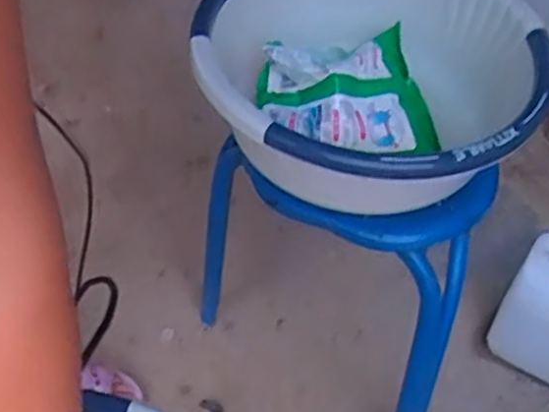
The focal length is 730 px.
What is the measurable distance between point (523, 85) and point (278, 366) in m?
0.553

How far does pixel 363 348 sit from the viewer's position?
1.102 meters

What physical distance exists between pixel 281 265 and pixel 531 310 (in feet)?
1.306

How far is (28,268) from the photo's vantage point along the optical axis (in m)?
0.267

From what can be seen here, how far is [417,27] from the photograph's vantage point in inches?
35.86

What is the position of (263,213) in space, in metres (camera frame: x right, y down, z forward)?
(-0.019, 0.014, 1.264)

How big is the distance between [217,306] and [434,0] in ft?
1.780

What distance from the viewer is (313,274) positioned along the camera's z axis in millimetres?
1191

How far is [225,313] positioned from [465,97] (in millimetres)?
511

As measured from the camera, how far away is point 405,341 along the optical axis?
109.2 centimetres

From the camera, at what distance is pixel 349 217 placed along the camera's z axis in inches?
28.55

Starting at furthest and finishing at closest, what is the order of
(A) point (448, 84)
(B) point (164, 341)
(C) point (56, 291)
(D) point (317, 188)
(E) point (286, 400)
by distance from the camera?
(B) point (164, 341)
(E) point (286, 400)
(A) point (448, 84)
(D) point (317, 188)
(C) point (56, 291)

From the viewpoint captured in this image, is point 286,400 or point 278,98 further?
point 286,400

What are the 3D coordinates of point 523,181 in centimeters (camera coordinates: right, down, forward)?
(45.2, -4.3, 133.3)

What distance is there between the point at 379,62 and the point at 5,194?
2.050ft

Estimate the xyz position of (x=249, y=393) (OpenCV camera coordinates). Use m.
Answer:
(-0.036, 0.273, 1.050)

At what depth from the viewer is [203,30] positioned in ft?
2.335

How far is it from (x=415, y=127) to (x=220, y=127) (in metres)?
0.766

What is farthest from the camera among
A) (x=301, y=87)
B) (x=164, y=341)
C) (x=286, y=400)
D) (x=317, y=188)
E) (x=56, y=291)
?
(x=164, y=341)

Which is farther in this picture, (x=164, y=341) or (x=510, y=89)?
(x=164, y=341)

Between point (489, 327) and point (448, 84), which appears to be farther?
point (489, 327)

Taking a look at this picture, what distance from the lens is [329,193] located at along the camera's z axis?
70.6cm

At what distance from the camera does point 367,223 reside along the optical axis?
723mm
